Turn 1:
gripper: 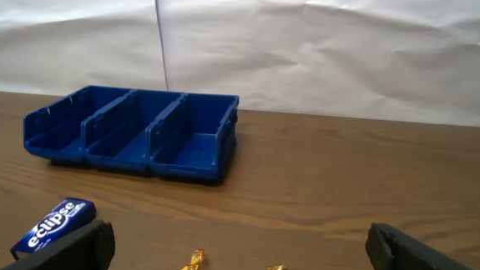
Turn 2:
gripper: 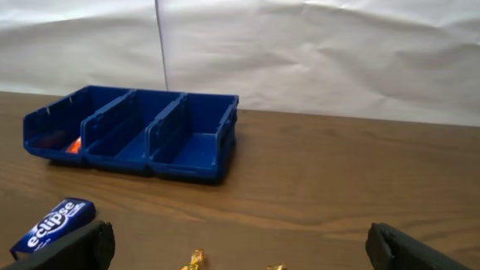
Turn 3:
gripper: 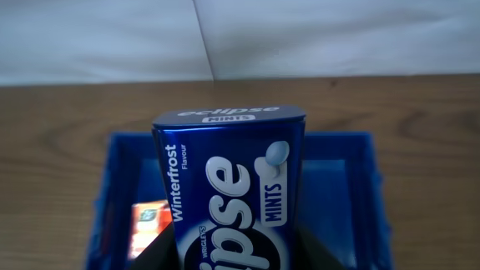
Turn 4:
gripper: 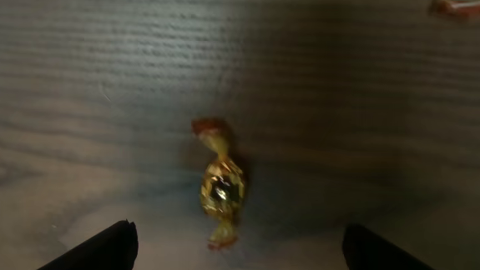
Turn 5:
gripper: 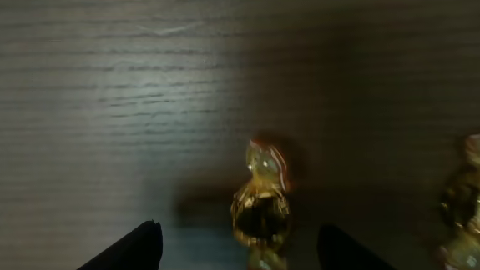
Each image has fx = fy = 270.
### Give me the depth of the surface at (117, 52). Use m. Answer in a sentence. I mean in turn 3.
Its depth is about 0.347 m.

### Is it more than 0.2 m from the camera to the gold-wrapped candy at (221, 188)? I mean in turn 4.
No.

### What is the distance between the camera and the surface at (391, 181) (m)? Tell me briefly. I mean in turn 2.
About 0.396 m.

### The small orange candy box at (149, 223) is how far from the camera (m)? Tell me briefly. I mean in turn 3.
Around 0.326 m.

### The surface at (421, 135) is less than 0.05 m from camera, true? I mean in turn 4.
No.

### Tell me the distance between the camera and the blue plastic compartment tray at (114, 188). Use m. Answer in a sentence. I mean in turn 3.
I'd say 0.311 m.

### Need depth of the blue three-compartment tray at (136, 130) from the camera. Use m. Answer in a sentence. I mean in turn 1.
Its depth is about 0.497 m.

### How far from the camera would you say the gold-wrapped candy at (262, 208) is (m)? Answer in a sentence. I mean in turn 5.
It's roughly 0.097 m from the lens.

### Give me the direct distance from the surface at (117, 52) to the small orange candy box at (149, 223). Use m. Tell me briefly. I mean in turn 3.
Just about 0.217 m.

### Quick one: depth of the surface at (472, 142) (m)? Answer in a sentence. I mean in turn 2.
That's 0.493 m.

